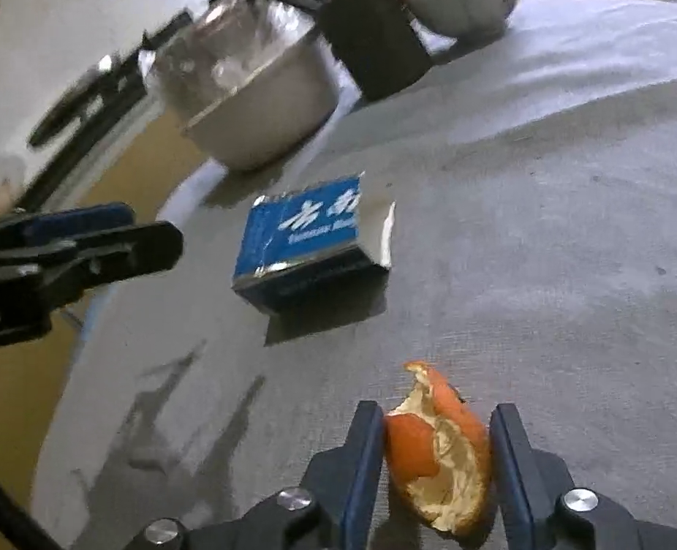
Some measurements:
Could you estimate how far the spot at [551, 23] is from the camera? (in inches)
11.9
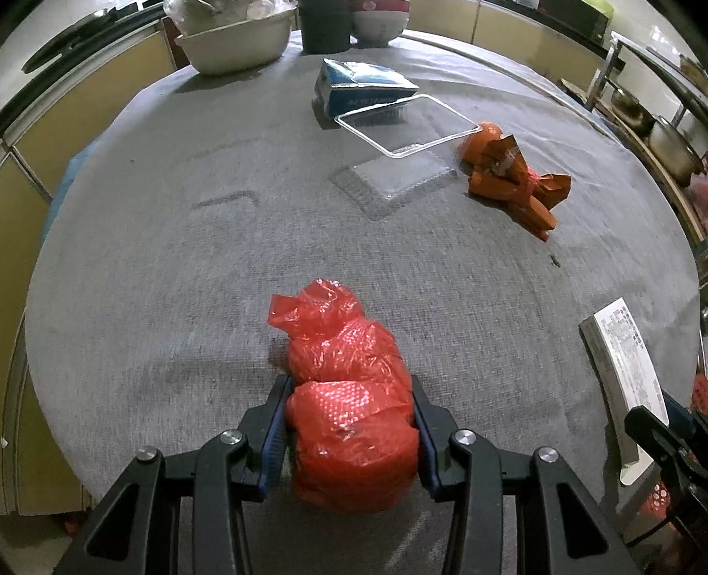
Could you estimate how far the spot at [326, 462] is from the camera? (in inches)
2.7
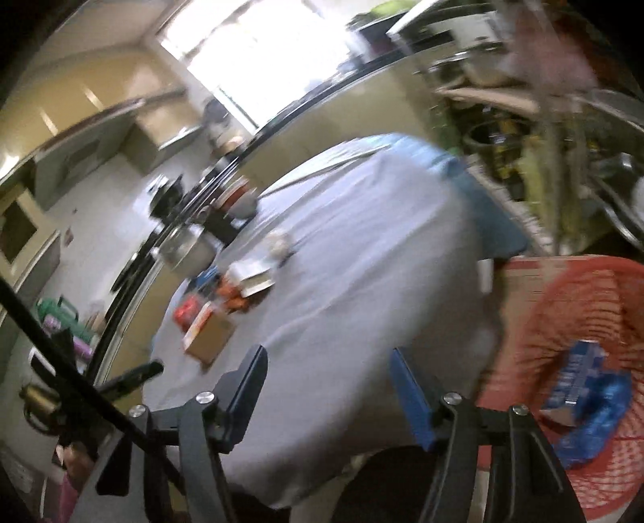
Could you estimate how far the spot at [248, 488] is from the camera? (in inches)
7.0
